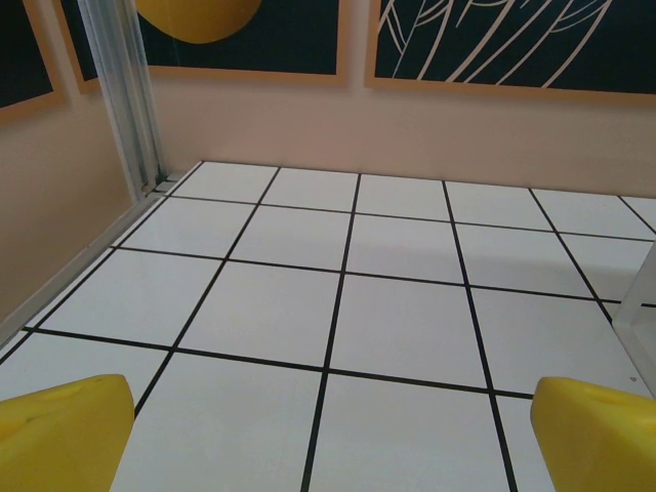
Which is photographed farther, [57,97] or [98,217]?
[98,217]

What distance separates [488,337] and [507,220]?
177 mm

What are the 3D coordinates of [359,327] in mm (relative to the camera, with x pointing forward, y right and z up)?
(281, 23, -55)

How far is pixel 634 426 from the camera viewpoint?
6.8 cm

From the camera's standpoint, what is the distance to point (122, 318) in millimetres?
282

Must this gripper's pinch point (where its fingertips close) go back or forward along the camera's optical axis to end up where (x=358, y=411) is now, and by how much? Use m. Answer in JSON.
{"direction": "forward", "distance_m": 0.134}

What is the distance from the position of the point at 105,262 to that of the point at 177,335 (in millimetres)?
115

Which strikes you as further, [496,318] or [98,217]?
[98,217]

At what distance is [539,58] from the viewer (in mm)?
405

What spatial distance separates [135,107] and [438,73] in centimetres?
34.1

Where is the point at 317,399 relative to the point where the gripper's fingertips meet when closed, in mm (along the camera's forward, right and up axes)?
(139, -6, -53)

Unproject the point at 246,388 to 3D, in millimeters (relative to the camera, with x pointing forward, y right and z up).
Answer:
(237, -47, -83)

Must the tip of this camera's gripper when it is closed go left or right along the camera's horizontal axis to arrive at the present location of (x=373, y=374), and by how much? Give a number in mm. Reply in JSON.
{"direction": "right", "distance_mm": 28}

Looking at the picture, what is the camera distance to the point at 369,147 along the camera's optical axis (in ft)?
1.569

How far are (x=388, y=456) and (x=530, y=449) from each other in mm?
76

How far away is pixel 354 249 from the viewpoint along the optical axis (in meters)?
0.360

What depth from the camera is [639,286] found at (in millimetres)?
268

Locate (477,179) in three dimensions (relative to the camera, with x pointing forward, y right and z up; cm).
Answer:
(48.2, 18.0, 8.2)

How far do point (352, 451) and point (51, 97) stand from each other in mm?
397

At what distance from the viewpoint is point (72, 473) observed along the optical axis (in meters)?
0.074

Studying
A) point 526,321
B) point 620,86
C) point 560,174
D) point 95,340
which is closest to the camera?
point 95,340

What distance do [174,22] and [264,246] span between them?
0.273 meters

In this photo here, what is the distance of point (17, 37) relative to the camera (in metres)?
0.334

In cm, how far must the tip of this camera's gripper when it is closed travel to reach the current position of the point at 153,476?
15.2

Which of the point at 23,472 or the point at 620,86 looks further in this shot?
the point at 620,86

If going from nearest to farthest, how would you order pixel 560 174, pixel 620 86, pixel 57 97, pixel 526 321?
pixel 526 321 < pixel 57 97 < pixel 620 86 < pixel 560 174

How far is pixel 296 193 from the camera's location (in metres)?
0.448
